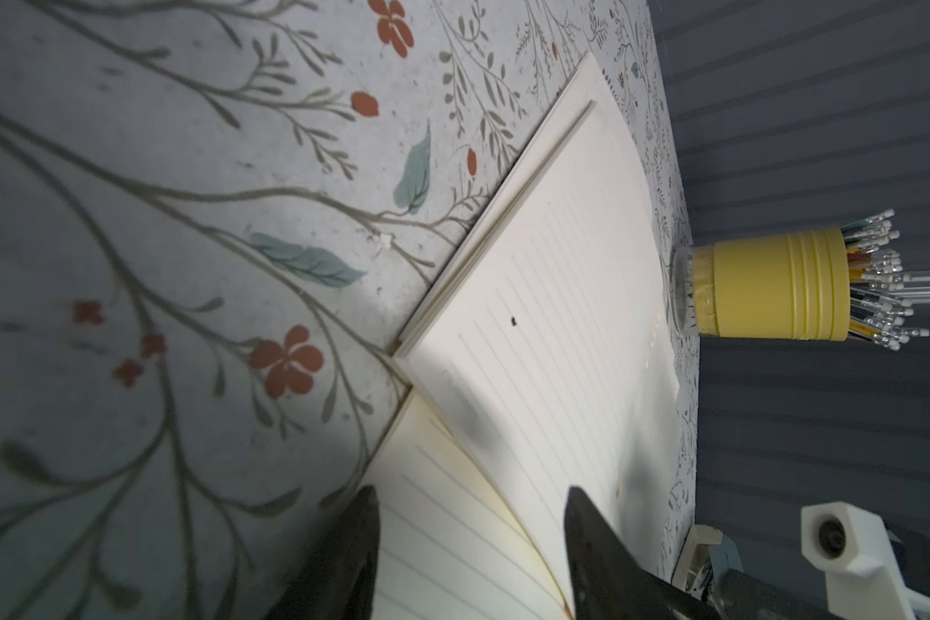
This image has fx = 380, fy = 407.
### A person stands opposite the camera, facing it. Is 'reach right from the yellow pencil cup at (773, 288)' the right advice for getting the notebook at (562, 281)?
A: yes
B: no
A: yes

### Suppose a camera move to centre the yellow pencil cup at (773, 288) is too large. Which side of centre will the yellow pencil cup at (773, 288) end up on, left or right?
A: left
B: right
A: left

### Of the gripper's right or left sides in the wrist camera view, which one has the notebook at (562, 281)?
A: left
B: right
B: right

